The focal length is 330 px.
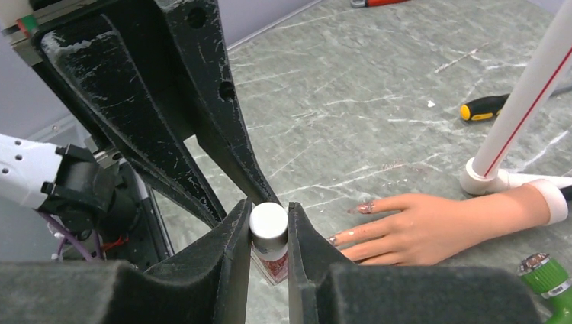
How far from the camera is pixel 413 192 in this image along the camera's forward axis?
15.55 inches

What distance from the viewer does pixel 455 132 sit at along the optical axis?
0.468m

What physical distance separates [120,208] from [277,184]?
21.9cm

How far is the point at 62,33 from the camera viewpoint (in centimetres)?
10.3

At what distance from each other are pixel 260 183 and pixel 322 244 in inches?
2.80

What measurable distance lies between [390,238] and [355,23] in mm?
425

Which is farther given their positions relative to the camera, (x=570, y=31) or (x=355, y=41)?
(x=355, y=41)

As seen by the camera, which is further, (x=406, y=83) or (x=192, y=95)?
(x=406, y=83)

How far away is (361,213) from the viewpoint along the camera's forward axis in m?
0.402

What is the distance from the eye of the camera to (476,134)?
461 millimetres

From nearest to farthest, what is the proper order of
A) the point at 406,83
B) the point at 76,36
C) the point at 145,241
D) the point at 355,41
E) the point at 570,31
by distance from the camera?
the point at 76,36, the point at 570,31, the point at 145,241, the point at 406,83, the point at 355,41

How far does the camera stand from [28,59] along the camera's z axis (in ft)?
0.369

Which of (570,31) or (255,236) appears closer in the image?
(255,236)

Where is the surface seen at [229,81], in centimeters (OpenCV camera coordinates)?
(-2.4, -3.4, 14.2)

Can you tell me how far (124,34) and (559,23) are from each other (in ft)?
0.846

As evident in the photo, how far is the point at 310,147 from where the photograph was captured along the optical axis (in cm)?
50.3

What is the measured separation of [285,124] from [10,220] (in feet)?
1.593

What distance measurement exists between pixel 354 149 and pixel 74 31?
0.418 metres

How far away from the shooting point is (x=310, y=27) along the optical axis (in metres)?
0.642

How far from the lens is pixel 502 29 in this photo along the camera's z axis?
1.798ft

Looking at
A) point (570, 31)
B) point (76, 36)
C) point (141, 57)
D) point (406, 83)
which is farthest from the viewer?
point (406, 83)

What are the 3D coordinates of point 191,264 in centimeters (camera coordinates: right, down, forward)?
(-2.2, 2.4, 7.7)

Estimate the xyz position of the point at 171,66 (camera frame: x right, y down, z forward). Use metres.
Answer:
(-0.048, -0.040, 0.138)
